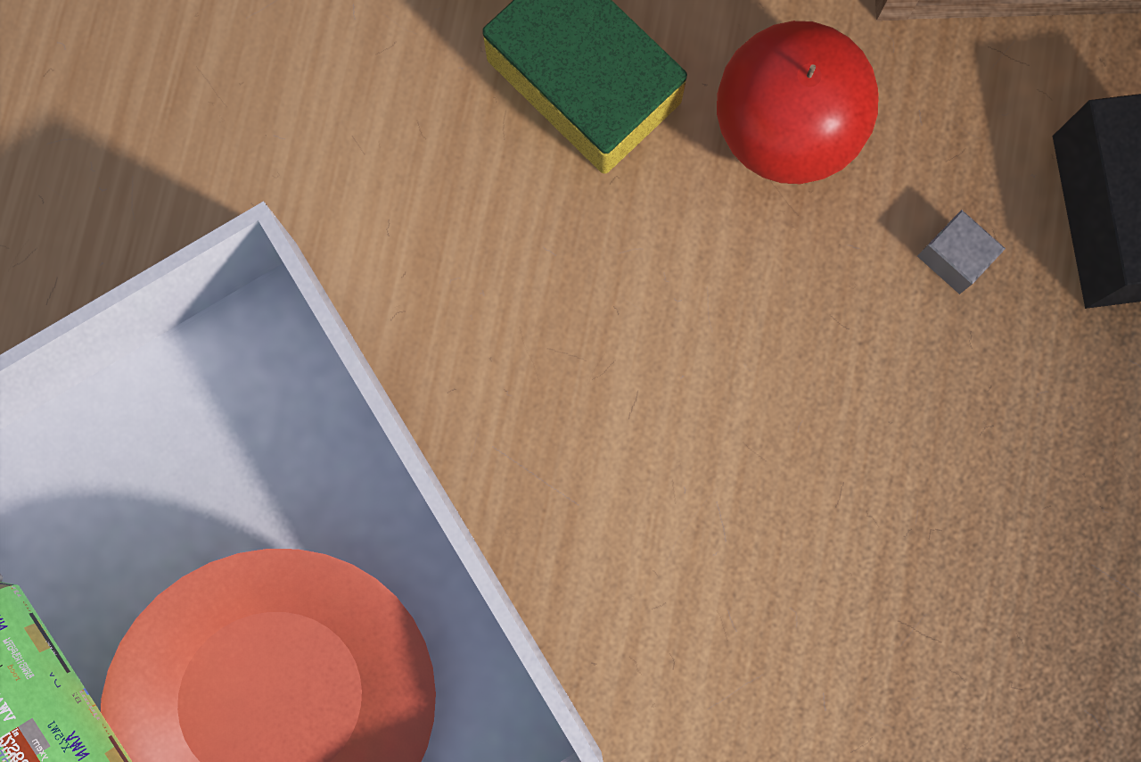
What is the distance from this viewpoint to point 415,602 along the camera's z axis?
67.4 cm

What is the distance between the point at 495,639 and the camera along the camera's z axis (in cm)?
67.1

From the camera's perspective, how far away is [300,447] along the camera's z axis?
2.251ft

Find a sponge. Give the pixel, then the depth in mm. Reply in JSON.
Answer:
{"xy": [586, 72], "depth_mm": 680}

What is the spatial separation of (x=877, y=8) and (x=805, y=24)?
0.082 m

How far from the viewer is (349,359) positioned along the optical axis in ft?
2.034

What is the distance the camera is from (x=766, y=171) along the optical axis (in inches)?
26.41

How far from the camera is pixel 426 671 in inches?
25.49

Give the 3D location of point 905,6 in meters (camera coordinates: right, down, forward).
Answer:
(0.174, -0.194, 0.708)

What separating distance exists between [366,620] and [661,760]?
6.28 inches

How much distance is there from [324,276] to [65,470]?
162 mm

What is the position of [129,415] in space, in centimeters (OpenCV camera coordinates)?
(-22.3, 1.7, 68.9)

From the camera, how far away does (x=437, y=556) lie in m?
0.677

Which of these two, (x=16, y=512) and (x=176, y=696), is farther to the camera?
(x=16, y=512)

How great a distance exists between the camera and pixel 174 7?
72.7cm

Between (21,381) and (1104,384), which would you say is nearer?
(21,381)

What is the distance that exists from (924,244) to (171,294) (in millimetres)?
379
